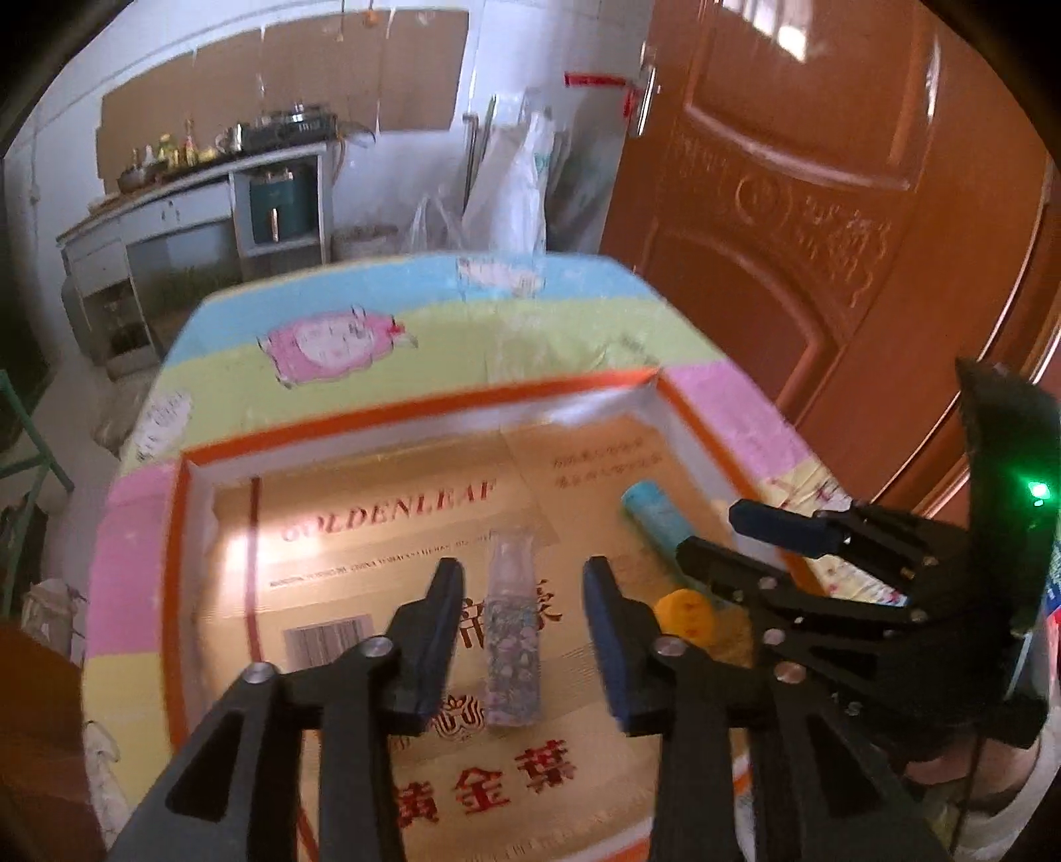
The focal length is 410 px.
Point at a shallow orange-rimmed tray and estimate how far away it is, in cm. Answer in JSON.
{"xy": [412, 412], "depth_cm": 20.8}
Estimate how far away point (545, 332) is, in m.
0.334
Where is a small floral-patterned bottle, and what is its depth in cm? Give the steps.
Location: (511, 637)
Edge pixels: (484, 628), (540, 628)
Size in the image = 540 − 484 = 56 px
True size ≈ 2.1 cm
Depth = focal length × true size ÷ size in the image = 410 × 2.1 ÷ 56 = 15.4 cm
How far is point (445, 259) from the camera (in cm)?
41.6
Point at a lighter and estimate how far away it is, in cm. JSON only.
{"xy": [654, 518], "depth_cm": 19.8}
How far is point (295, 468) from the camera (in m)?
0.198
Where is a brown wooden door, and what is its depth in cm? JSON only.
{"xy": [829, 233], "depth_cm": 38.0}
